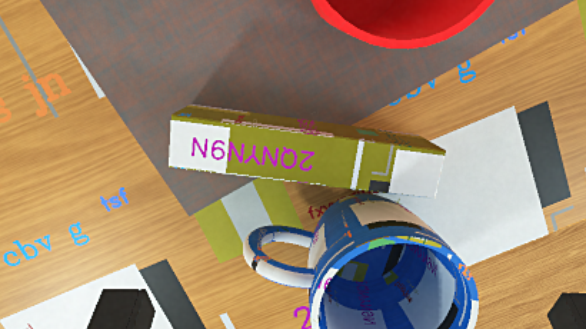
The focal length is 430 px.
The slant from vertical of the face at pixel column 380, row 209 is 4°.
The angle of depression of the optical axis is 76°.
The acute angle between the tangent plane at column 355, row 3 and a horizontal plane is 0°.
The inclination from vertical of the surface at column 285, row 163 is 90°.
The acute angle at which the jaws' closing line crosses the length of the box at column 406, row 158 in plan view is 8°.
